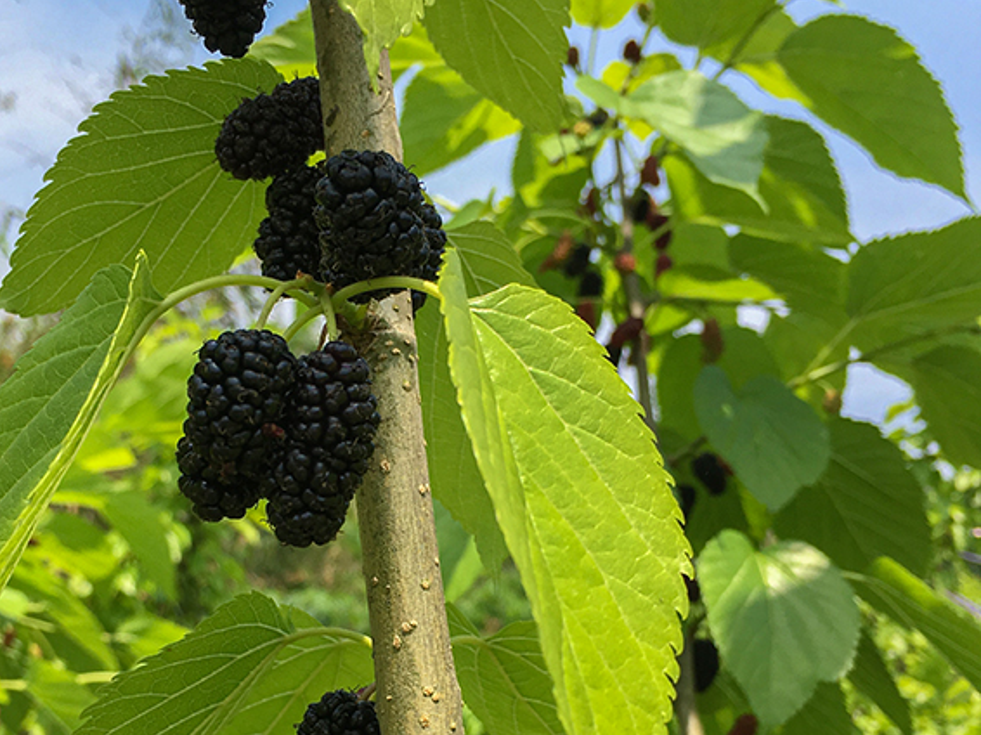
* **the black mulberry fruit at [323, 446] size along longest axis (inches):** 1.1
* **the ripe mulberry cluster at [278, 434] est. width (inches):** 1.1
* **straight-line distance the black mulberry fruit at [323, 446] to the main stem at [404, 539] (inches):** 0.8
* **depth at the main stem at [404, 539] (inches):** 9.0
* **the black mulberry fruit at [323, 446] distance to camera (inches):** 8.6
